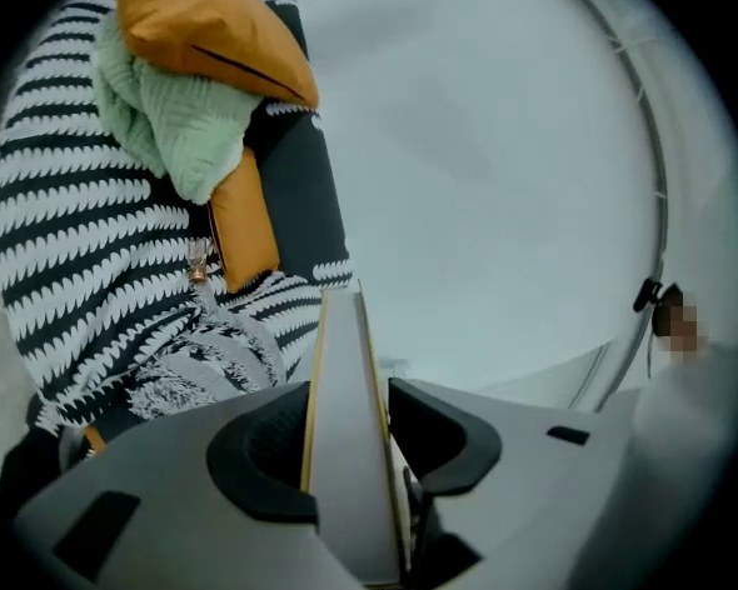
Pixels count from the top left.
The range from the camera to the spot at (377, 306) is 27 inches.
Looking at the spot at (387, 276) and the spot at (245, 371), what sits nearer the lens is the spot at (245, 371).
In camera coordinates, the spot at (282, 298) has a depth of 16 inches.
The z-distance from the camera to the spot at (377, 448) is 3 inches.
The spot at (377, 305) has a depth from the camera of 27 inches.
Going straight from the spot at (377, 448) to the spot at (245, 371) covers 9 inches.
